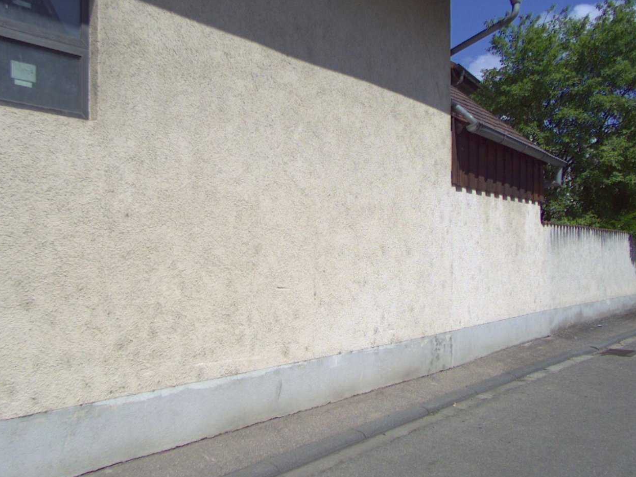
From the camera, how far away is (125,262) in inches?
135

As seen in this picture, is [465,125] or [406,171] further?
[465,125]

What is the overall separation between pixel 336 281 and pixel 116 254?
2.29m

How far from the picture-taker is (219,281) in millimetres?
4001

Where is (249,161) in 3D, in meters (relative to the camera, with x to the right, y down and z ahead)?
(-0.58, -0.63, 4.26)

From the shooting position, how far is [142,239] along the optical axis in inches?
139

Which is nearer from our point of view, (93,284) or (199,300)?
(93,284)

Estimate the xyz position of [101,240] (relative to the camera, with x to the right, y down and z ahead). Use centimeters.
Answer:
(-147, 1, 331)

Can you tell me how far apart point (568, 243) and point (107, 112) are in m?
8.95

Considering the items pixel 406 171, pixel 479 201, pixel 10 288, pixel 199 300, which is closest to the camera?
pixel 10 288

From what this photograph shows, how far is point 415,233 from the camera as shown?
6.03 meters

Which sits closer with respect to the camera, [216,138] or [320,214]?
[216,138]

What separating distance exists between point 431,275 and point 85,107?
170 inches

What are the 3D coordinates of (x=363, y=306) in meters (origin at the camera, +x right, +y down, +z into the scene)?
(0.46, 0.67, 5.29)

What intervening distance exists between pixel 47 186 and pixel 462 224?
5273mm

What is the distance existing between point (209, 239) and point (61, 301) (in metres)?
1.21

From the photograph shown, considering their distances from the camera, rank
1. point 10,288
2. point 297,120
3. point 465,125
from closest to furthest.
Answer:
point 10,288
point 297,120
point 465,125

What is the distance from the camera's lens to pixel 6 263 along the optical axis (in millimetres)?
2883

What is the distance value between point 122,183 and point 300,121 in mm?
1856

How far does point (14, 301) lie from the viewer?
115 inches

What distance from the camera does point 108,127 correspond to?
335 cm

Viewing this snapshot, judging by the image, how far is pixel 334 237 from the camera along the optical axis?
5015 mm

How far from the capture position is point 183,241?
3.78 m
